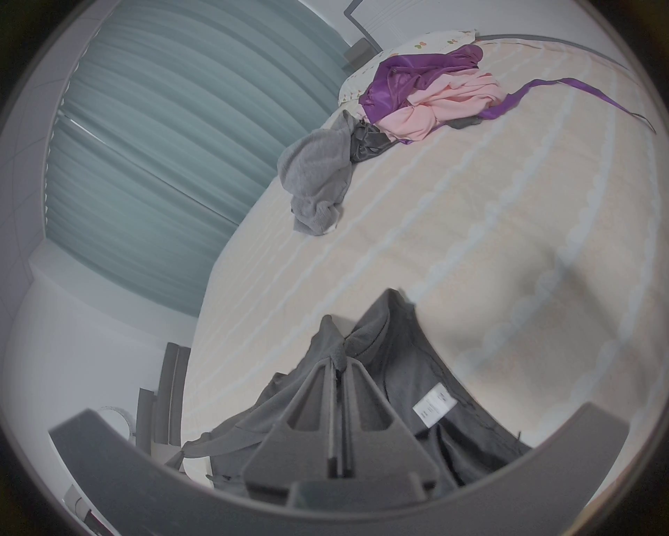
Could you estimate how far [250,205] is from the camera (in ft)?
4.669

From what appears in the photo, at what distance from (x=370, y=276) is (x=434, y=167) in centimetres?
17.3

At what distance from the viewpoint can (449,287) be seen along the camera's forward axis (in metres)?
0.141

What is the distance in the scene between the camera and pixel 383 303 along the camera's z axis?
0.555 ft

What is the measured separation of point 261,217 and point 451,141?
0.761 metres

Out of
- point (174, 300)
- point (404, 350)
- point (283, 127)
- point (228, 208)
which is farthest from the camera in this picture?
point (174, 300)

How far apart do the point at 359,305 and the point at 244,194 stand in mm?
1532

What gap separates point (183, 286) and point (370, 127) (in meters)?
2.364

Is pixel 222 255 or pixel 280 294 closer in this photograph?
pixel 280 294

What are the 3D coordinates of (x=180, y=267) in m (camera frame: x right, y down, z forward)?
(-1.636, -0.009, 1.558)

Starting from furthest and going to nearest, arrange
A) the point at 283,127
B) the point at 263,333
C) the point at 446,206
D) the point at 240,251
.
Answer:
1. the point at 283,127
2. the point at 240,251
3. the point at 263,333
4. the point at 446,206

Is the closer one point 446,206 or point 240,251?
point 446,206

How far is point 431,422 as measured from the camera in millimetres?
98

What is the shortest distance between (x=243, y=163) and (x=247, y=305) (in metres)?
1.274

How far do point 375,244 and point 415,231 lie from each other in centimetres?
5.2

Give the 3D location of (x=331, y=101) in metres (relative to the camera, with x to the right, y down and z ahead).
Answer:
(-0.022, -1.249, 1.054)

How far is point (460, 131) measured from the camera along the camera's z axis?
19.4 cm

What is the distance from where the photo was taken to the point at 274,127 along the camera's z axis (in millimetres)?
1083

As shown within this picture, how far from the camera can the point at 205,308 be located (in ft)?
2.939

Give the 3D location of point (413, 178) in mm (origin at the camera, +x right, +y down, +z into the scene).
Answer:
(111, -125, 225)

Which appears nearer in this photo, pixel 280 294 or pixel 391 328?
pixel 391 328

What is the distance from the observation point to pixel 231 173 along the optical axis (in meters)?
1.207

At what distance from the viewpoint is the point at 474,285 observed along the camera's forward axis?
0.127 m
